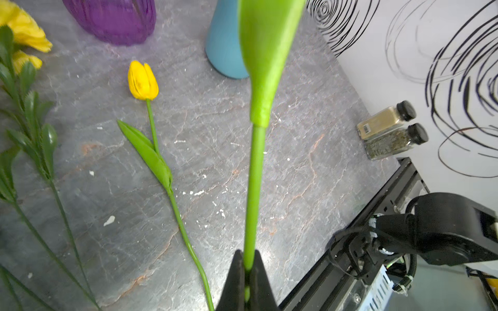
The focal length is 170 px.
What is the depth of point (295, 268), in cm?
26.1
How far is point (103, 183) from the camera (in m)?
0.197
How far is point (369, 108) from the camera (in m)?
0.559
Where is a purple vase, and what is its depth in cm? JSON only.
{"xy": [120, 22], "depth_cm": 22.8}
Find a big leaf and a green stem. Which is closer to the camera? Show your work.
Big leaf: pixel (139, 140), depth ≈ 21.6 cm
Green stem: pixel (50, 182), depth ≈ 16.9 cm
Comparison: 16.9 < 21.6
Answer: green stem
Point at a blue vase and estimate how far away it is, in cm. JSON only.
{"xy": [223, 53], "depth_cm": 28.3}
